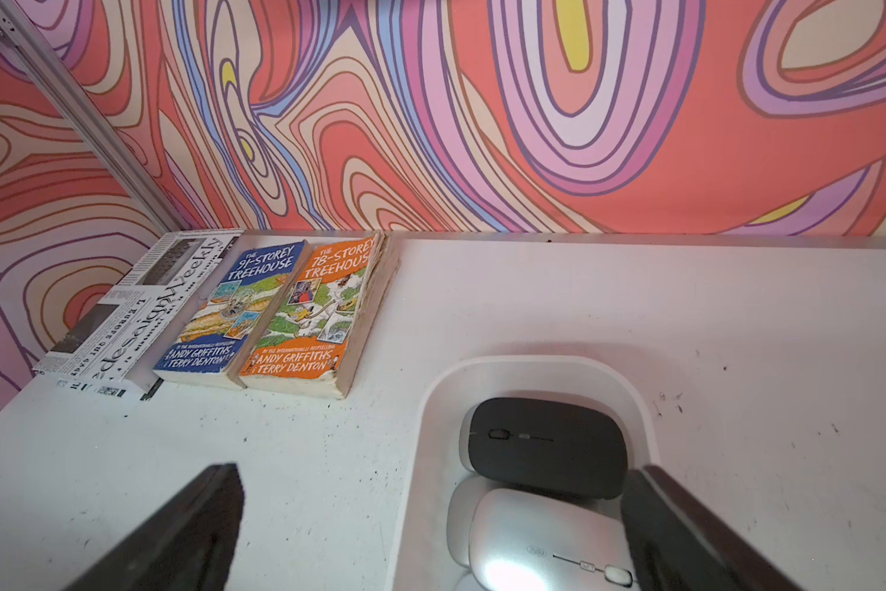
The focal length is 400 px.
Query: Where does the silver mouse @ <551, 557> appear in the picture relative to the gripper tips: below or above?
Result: Below
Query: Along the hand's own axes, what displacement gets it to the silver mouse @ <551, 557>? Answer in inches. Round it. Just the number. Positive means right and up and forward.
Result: (3, -7, 3)
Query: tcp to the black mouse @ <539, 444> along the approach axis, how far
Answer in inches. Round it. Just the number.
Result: 5
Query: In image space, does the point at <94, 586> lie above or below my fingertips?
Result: Below
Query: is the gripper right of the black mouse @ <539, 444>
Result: Nope
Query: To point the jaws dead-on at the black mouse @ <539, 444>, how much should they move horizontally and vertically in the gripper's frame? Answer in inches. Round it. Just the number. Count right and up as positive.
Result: (3, -6)
